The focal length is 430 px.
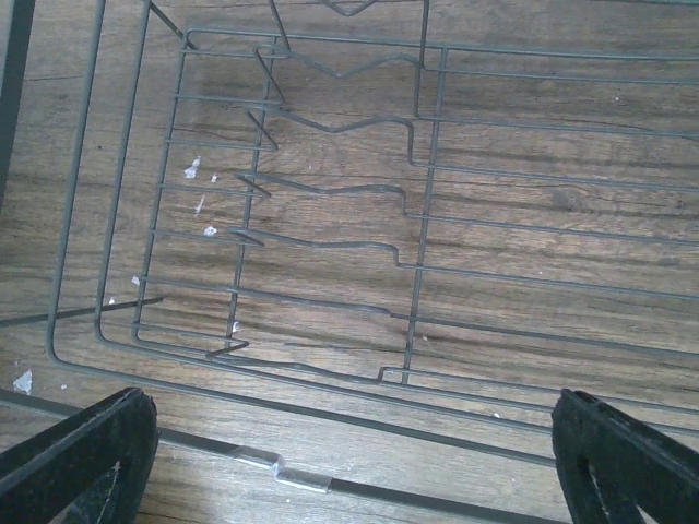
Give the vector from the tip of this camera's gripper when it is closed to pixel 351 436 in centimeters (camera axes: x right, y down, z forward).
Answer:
(0.1, 7.7, 17.6)

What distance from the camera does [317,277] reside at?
10.95 inches

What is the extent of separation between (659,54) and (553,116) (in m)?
0.073

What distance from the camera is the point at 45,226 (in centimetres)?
30.4

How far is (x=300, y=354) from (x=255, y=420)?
2.12 inches

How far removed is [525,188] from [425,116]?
7.8 centimetres

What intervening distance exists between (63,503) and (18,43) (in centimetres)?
20.6

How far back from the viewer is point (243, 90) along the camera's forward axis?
29.1 centimetres

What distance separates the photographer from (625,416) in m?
0.077

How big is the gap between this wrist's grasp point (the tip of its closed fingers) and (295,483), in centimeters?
8.9

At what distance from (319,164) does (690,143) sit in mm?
227

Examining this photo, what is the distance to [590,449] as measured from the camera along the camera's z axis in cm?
8.0

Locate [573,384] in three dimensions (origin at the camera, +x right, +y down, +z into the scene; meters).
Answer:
(0.137, 0.074, 0.256)

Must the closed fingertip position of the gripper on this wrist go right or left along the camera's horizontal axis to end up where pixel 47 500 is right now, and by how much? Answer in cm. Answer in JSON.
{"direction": "left", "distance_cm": 4.7}

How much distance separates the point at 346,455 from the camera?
27.1 centimetres

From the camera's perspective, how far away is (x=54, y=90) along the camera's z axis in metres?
0.308

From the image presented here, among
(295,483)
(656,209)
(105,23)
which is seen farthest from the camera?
(105,23)

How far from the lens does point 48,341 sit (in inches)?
8.40

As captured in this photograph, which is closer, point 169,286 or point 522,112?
point 522,112

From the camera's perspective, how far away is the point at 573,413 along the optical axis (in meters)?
0.086

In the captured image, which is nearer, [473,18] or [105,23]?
[473,18]

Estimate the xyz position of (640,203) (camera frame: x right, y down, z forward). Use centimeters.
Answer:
(17.8, -3.5, 25.6)

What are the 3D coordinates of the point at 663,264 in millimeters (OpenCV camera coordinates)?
(190, 2, 253)

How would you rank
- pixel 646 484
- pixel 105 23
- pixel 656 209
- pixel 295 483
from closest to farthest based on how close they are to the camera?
pixel 646 484 → pixel 295 483 → pixel 656 209 → pixel 105 23

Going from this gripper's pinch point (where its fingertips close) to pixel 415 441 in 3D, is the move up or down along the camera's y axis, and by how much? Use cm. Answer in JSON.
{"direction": "down", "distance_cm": 7.8}

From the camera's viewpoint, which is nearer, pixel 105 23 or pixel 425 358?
pixel 425 358

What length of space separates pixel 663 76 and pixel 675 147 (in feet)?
0.146
